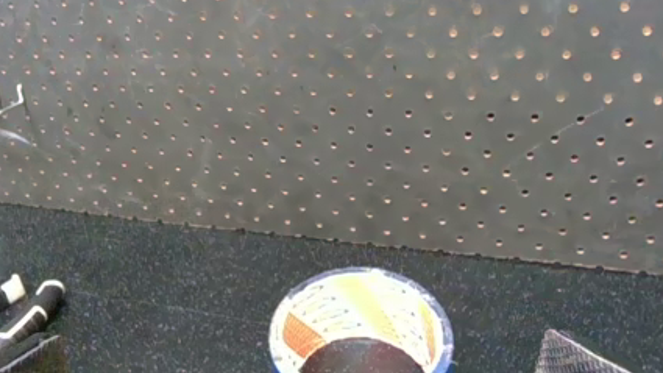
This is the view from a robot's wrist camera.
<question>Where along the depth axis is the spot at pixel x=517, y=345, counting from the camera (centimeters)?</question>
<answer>The depth is 30.2 centimeters.</answer>
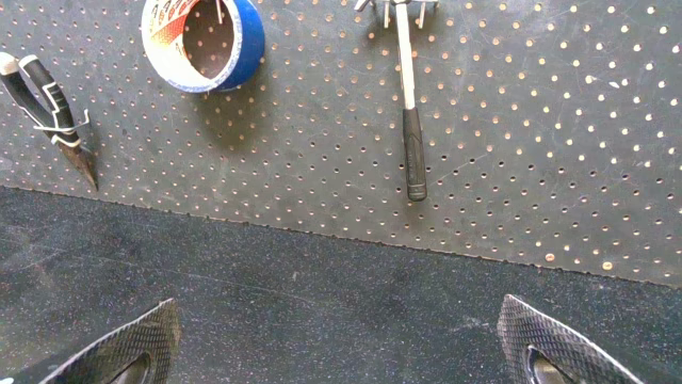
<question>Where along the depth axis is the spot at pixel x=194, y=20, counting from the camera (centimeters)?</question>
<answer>The depth is 33.2 centimeters.</answer>
